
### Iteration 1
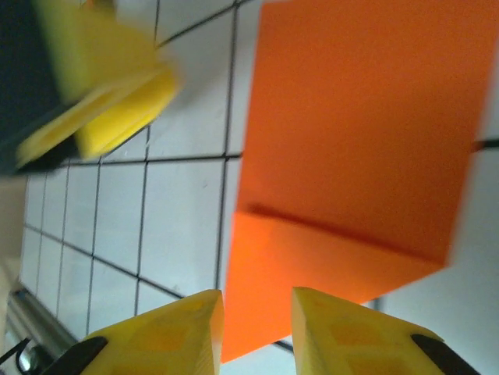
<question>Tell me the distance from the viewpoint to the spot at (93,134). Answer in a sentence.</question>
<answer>The z-distance from the camera to the spot at (93,134) is 15.8 cm.</answer>
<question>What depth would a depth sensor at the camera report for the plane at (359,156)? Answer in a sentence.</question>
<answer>The plane at (359,156) sits 13.9 cm from the camera.</answer>
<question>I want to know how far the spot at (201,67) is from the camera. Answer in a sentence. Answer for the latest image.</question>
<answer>The camera sees the spot at (201,67) at a depth of 22.2 cm.</answer>

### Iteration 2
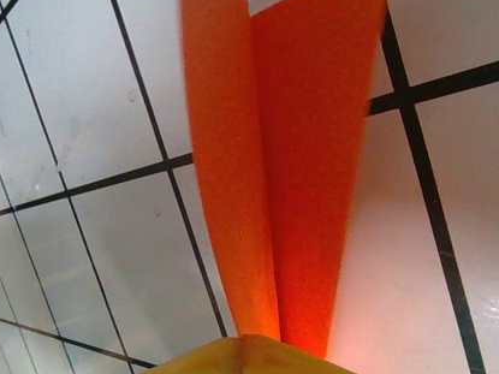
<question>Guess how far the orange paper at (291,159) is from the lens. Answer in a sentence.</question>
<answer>The camera is separated from the orange paper at (291,159) by 13.4 cm.</answer>
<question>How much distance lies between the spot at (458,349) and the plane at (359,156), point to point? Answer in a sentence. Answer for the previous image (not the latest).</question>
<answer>Going straight from the spot at (458,349) to the plane at (359,156) covers 8.2 cm.</answer>
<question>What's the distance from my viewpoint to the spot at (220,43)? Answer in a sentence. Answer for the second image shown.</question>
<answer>The distance from the camera to the spot at (220,43) is 12.3 cm.</answer>

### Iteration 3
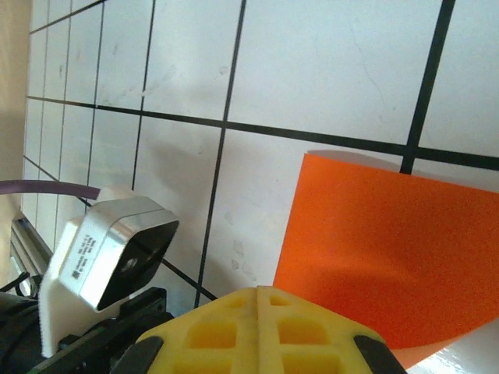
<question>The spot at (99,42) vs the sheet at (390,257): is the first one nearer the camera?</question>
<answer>No.</answer>

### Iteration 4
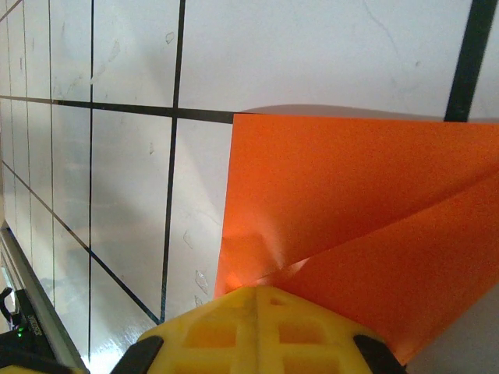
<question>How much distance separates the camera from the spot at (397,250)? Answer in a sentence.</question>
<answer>The spot at (397,250) is at a depth of 6.4 cm.</answer>
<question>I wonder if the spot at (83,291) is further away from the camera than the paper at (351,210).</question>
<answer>Yes.</answer>
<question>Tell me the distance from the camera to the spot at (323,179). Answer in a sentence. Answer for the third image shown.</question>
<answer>Along the camera's viewing axis, the spot at (323,179) is 13.0 cm out.</answer>

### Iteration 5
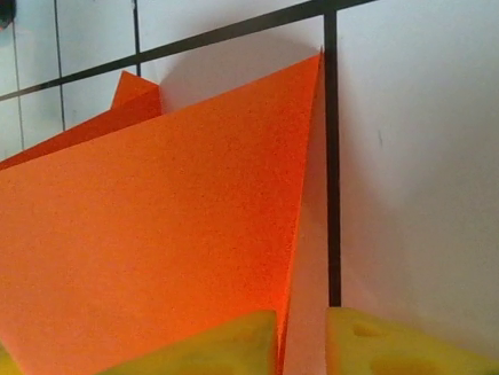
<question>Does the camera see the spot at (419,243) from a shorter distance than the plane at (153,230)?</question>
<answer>Yes.</answer>
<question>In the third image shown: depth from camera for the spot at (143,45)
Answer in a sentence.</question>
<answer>The spot at (143,45) sits 23.8 cm from the camera.</answer>
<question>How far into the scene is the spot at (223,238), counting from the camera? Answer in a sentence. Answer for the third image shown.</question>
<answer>The spot at (223,238) appears at a camera distance of 17.4 cm.</answer>
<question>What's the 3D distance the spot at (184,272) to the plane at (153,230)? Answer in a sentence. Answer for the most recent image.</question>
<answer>The spot at (184,272) and the plane at (153,230) sit about 1.3 cm from each other.</answer>
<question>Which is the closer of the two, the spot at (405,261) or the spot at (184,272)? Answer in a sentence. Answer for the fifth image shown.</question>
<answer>Comparing the spot at (405,261) and the spot at (184,272), the smaller distance from the camera belongs to the spot at (405,261).</answer>
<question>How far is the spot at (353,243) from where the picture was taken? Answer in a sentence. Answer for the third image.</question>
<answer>The camera is separated from the spot at (353,243) by 12.1 cm.</answer>
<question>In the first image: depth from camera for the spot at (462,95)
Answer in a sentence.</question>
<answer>Seen from the camera, the spot at (462,95) lies at a depth of 11.3 cm.</answer>
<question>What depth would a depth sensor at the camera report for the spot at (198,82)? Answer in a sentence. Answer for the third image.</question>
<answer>The distance from the camera to the spot at (198,82) is 19.0 cm.</answer>
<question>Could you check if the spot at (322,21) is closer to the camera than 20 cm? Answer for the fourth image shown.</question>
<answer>Yes.</answer>
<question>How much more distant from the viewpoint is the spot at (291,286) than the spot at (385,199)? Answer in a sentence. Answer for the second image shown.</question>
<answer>The extra depth of the spot at (291,286) over the spot at (385,199) is 2.1 cm.</answer>
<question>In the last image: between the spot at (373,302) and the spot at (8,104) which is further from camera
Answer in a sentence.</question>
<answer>Ranking the spot at (373,302) and the spot at (8,104) by depth, the farther comes out as the spot at (8,104).</answer>
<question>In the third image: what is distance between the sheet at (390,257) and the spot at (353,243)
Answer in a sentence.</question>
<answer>In the real scene, the sheet at (390,257) and the spot at (353,243) are separated by 1.5 cm, point to point.</answer>
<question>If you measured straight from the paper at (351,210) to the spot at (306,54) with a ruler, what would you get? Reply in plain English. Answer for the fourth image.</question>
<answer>Straight-line distance, the paper at (351,210) to the spot at (306,54): 4.3 cm.</answer>
